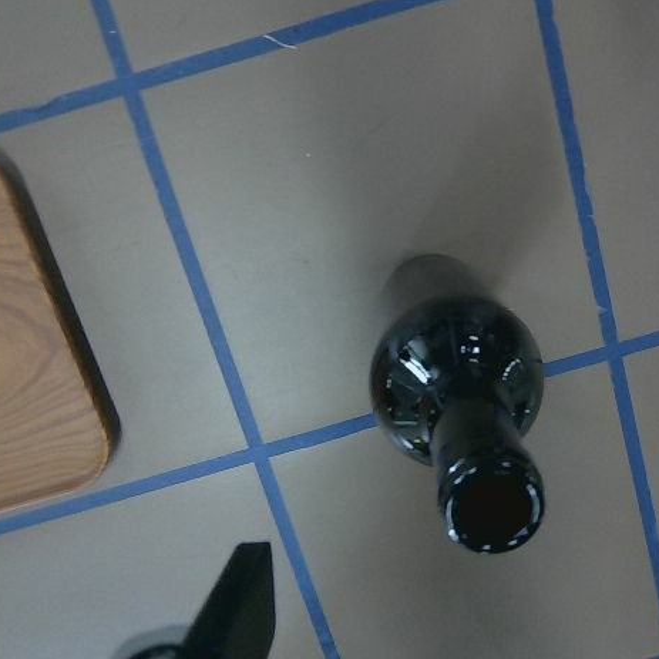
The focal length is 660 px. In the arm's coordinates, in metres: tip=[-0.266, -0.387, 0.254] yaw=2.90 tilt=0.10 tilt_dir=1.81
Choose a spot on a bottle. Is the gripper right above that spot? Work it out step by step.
Bottle: at (457, 373)
Spot straight below the gripper: (461, 520)
Error right in the picture ~ 0.006 m
Error up in the picture ~ 0.020 m
Picture right, in the arm's axes = (cos(yaw), sin(yaw)) = (cos(2.90), sin(2.90)) = (-0.971, 0.239)
Picture up, in the arm's axes = (-sin(yaw), cos(yaw)) = (-0.239, -0.971)
Move = error right * picture right + error up * picture up = 0.006 * (-0.971, 0.239) + 0.020 * (-0.239, -0.971) = (-0.011, -0.018) m
New position = tip + move = (-0.266, -0.387) + (-0.011, -0.018) = (-0.277, -0.405) m
Length of the move = sqrt((-0.011)**2 + (-0.018)**2) = 0.021 m
Lined up (within 0.02 m)? 0.021 >= 0.02, so no
